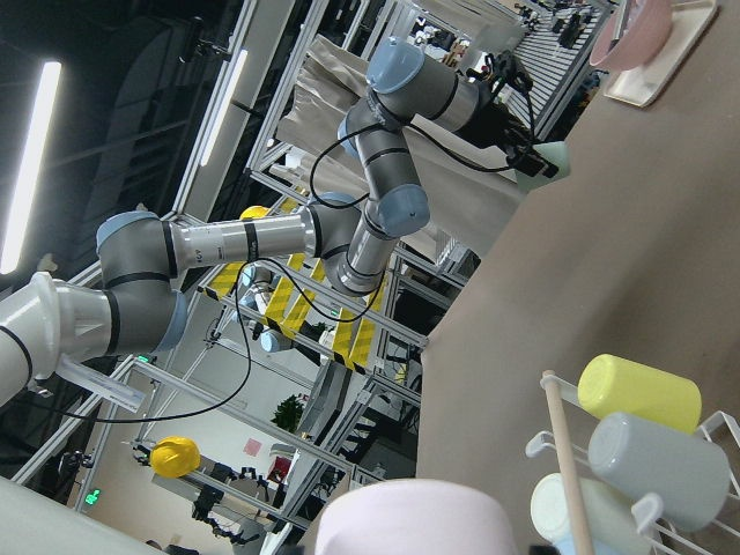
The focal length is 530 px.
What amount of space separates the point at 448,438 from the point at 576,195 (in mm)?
615

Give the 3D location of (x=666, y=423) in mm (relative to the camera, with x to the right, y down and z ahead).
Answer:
(255, 128, 461)

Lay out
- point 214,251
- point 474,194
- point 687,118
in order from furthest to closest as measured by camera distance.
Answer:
1. point 474,194
2. point 214,251
3. point 687,118

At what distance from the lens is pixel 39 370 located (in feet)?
2.60

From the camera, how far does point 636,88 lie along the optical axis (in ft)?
3.81

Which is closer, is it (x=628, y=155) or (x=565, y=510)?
(x=565, y=510)

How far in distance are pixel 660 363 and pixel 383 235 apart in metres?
0.45

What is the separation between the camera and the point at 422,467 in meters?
1.26

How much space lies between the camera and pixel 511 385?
3.393ft

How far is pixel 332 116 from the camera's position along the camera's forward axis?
6.964 feet

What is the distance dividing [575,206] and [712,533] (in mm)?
798

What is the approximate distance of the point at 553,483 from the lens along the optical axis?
47.2 centimetres

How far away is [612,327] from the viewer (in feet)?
2.65

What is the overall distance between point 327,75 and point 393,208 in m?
1.39

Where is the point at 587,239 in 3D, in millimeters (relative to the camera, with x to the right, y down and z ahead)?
(419, -69, 1034)

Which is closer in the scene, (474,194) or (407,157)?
(407,157)

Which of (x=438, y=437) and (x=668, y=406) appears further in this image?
(x=438, y=437)

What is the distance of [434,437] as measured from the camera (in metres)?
1.29

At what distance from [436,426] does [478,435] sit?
26.2 cm

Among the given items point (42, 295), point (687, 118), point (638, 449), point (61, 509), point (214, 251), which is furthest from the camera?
point (214, 251)

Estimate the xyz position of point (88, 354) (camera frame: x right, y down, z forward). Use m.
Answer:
(-0.462, 0.129, 0.872)

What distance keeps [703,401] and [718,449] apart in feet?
0.57

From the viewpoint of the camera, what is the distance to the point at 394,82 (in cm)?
74.7
